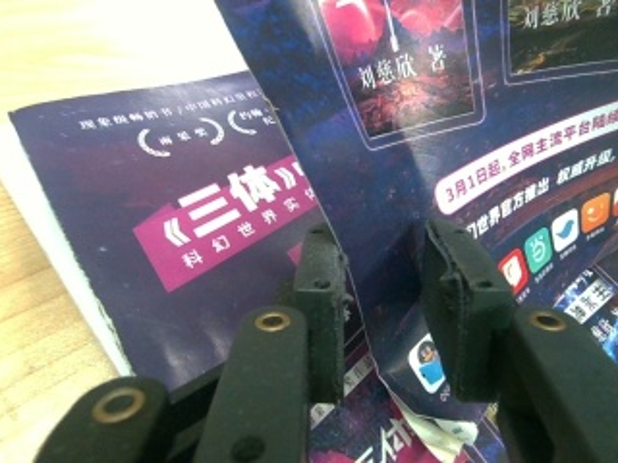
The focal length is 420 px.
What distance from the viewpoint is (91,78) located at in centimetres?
19.7

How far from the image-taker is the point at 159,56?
0.707 ft

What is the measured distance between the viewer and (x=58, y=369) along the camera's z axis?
12.6 cm

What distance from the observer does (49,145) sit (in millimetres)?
135

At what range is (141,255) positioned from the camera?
0.399 ft

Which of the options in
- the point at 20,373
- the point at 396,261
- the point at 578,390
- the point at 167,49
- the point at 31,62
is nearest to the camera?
the point at 578,390

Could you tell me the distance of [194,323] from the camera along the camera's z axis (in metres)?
0.114

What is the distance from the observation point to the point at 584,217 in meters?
0.141

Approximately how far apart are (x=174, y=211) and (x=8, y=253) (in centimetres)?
5.9

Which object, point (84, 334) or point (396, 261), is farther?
point (84, 334)

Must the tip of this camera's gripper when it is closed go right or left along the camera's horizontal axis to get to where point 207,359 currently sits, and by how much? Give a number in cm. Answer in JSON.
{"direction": "left", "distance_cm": 4.4}

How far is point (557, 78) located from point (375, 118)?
0.053 metres

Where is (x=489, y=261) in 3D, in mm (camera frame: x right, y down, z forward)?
(35, 6, 79)

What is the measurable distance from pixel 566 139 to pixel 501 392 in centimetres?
8.1

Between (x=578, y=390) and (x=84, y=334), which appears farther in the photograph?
(x=84, y=334)

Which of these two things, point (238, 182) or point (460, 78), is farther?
point (238, 182)

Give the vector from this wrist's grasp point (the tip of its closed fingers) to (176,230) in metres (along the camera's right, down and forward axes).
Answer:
(-0.058, -0.008, 0.017)

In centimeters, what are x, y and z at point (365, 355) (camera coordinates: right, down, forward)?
(1.4, 3.1, 10.3)

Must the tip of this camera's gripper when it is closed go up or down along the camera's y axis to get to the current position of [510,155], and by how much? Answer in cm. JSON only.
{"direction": "up", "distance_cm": 2.8}

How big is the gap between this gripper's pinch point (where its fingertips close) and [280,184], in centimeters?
5.2

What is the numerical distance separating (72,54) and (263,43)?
0.569 ft

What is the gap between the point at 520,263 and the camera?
132mm

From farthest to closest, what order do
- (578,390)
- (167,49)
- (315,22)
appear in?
1. (167,49)
2. (315,22)
3. (578,390)

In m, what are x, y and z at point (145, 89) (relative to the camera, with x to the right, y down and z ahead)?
(-0.060, -0.053, 0.160)

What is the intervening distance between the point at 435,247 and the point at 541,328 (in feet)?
0.096

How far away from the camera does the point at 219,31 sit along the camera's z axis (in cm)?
23.9

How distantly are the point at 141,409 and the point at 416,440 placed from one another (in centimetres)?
8.3
